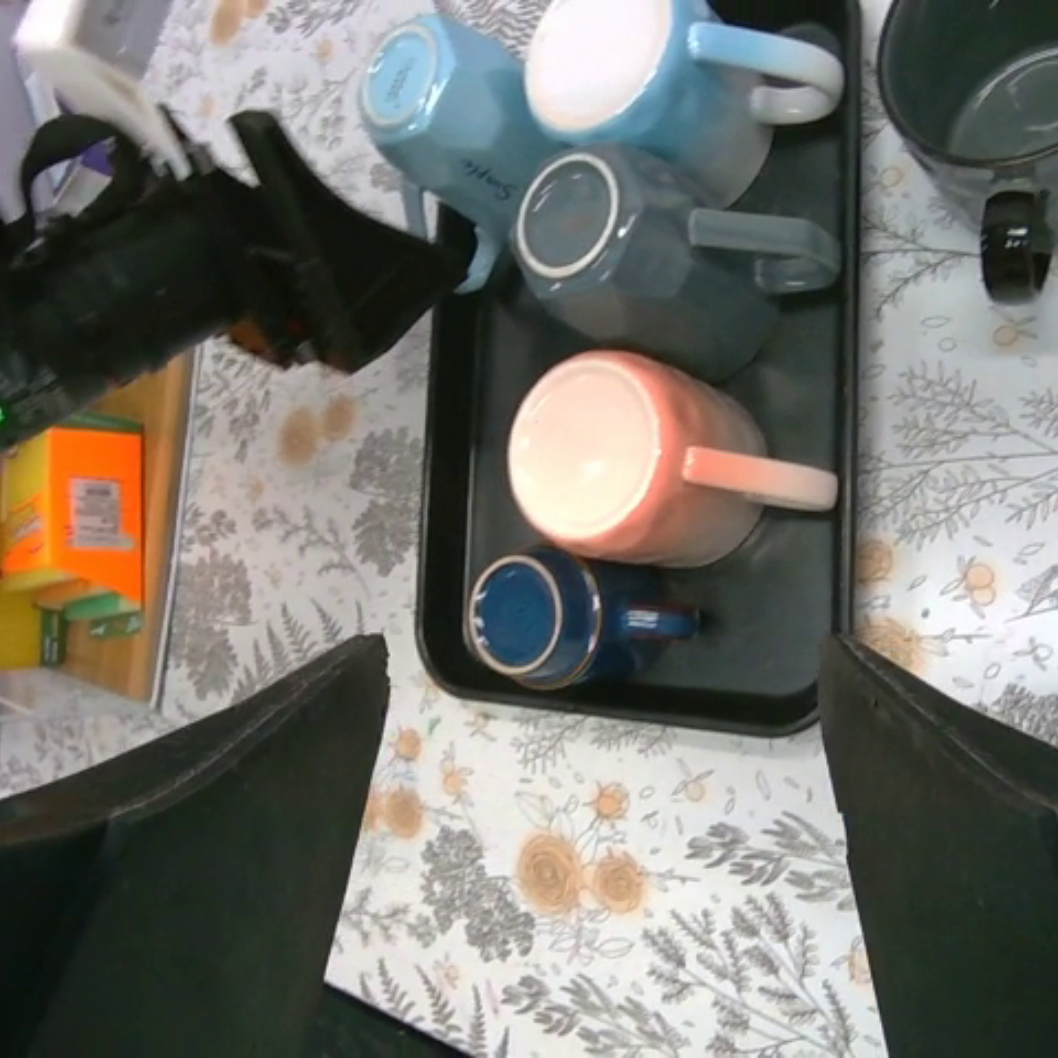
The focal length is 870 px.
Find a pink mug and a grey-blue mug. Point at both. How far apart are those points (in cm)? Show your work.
Pink mug: at (620, 463), depth ~ 33.2 cm
Grey-blue mug: at (609, 243), depth ~ 31.6 cm
Gap in the image plane ~ 7.9 cm
Depth gap = 33.2 - 31.6 = 1.6 cm
Straight-line distance = sqrt(gap in the image plane**2 + depth gap**2) = sqrt(7.9**2 + 1.6**2) = 8.1 cm
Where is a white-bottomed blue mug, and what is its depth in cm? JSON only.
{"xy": [629, 76], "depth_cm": 34.4}
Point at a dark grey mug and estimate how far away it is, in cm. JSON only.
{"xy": [1039, 98], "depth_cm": 33.8}
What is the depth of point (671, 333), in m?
0.356
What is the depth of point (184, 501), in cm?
64.3
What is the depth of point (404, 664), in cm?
51.0
